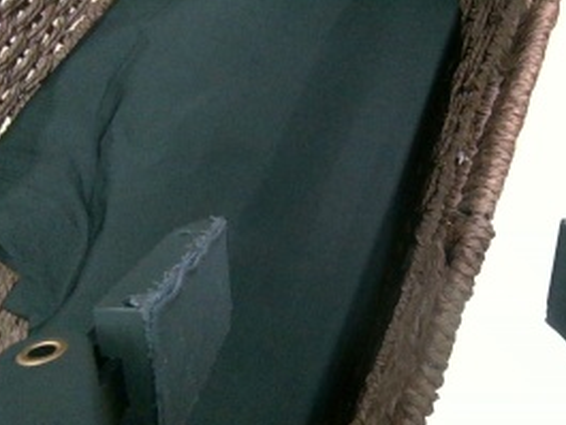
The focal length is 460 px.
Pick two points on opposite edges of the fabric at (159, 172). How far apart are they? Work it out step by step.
True span: about 21.4 cm
Endpoints: (10, 128), (391, 242)
Span in pixels = sqrt((391 - 10)^2 + (242 - 128)^2) = 398 px
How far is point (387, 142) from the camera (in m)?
0.23
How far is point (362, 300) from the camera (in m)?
0.21
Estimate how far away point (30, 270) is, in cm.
22.1
